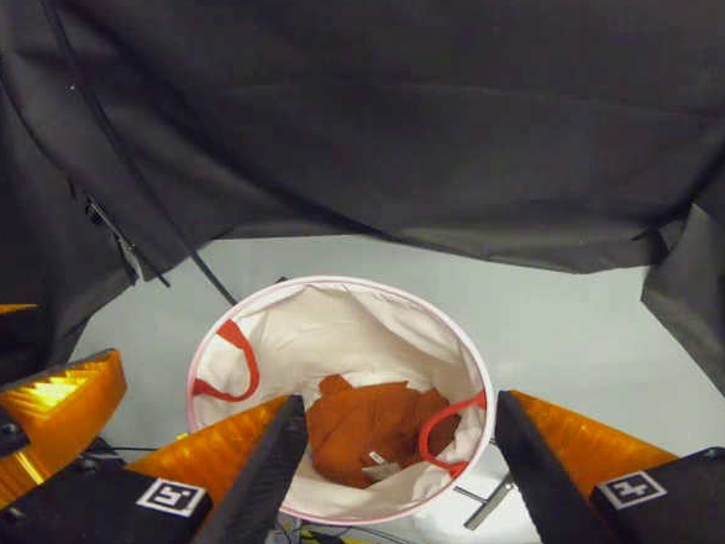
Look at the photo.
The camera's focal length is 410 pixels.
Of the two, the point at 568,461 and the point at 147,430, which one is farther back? the point at 147,430
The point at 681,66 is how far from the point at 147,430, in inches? ~68.3 inches
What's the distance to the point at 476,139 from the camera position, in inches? ~28.4 inches
